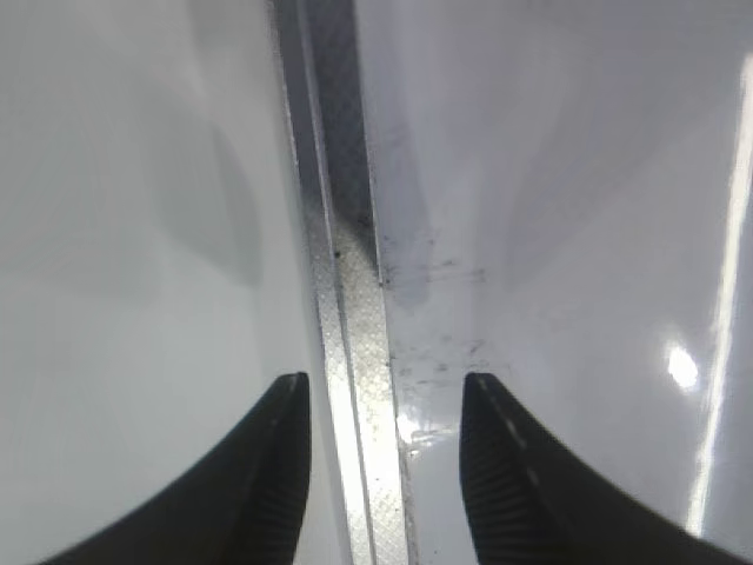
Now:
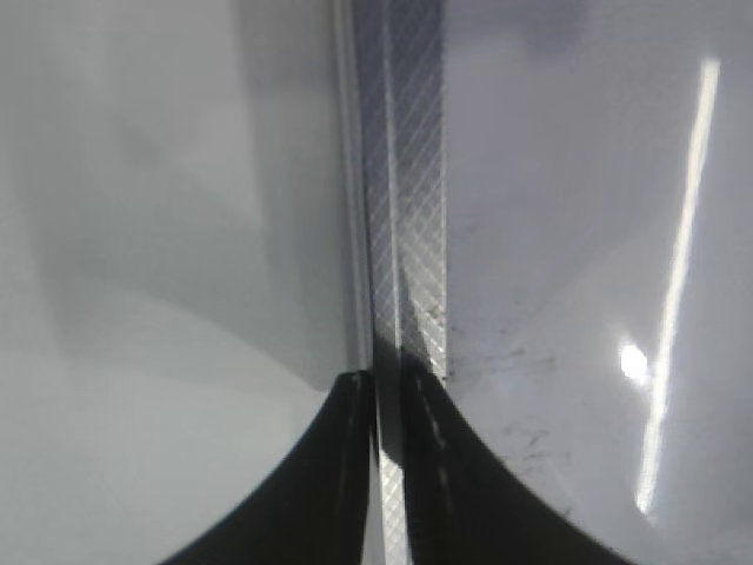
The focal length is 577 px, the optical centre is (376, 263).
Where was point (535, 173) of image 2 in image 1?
[457, 98]
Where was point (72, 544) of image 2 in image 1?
[69, 431]
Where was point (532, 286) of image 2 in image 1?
[463, 205]
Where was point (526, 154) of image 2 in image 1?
[447, 80]
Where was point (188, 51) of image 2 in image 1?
out of view
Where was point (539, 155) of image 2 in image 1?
[459, 82]
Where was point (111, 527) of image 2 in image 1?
[102, 418]
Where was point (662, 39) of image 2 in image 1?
out of view
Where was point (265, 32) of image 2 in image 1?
out of view
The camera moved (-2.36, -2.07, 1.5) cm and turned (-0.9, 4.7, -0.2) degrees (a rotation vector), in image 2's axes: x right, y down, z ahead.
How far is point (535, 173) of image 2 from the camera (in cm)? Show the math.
Same point in image 1: (457, 98)
Lens distortion: small
Without the rotation = (457, 98) rotated by (0.9, -4.7, 0.2) degrees = (410, 90)
Shift in x = 410 - 535 = -125 px
Pixels from centre = 410 - 376 = 34 px
Depth = (focal length * move right - pixels from centre * move ahead) / shift = (577 * (-2.36) - 34 * 1.5) / (-125) = (-1361.72 - 51) / (-125) = -1412.72 / (-125) = 11.3 cm
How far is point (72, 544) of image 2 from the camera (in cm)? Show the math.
Same point in image 1: (69, 431)
Lens distortion: small
Without the rotation = (69, 431) rotated by (0.9, -4.7, 0.2) degrees = (6, 428)
Shift in y = 428 - 544 = -116 px
Pixels from centre = 428 - 263 = 165 px
Depth = (focal length * move down - pixels from centre * move ahead) / shift = (577 * (-2.07) - 165 * 1.5) / (-116) = (-1194.39 - 247.5) / (-116) = -1441.89 / (-116) = 12.4 cm
